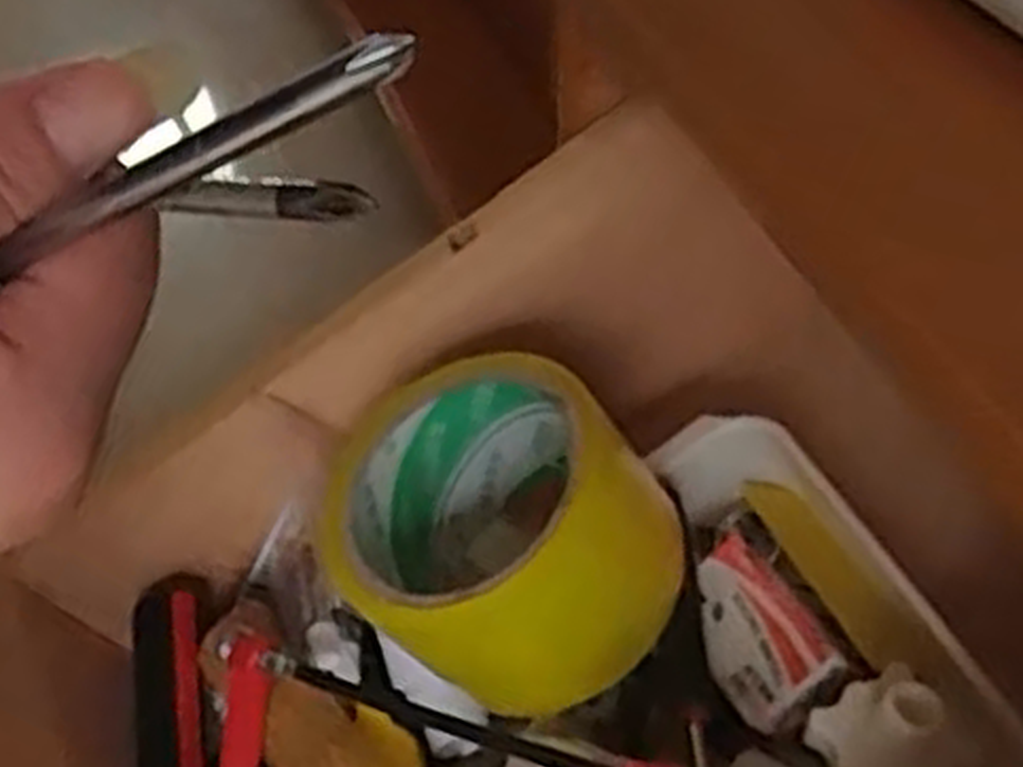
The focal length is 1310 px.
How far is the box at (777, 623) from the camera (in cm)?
40.8
